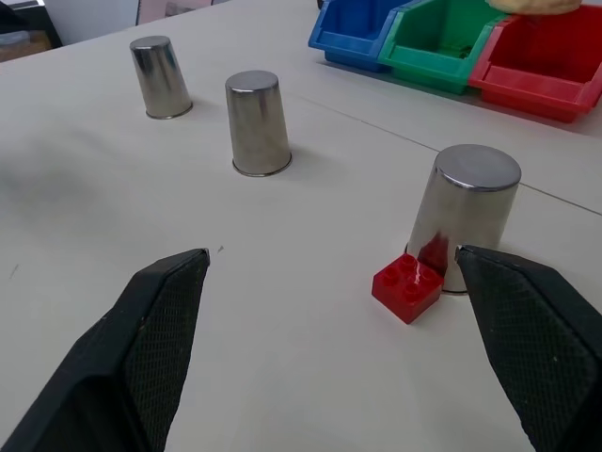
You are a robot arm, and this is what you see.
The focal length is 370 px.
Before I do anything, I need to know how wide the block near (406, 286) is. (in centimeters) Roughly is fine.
3 centimeters

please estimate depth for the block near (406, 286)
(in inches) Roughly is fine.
8 inches

